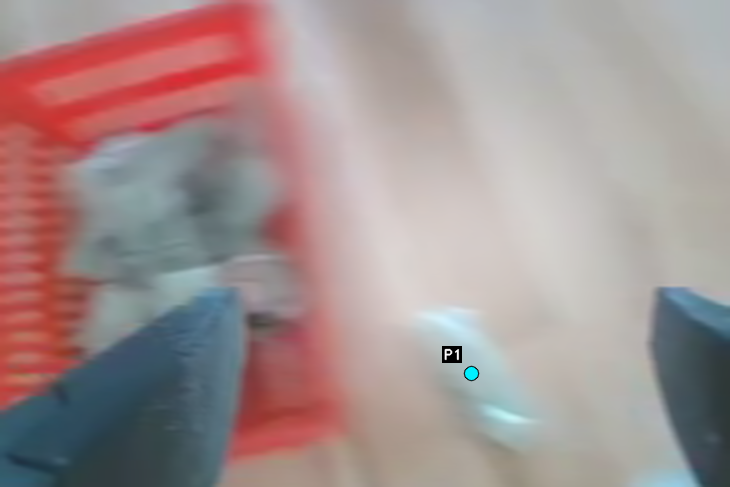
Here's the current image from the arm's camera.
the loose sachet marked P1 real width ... 2 centimetres.
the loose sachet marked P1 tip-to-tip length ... 6 centimetres.
